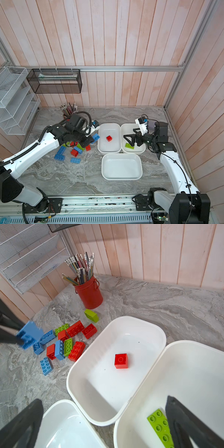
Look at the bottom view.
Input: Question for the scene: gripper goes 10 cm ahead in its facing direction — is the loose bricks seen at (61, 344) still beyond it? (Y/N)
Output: Y
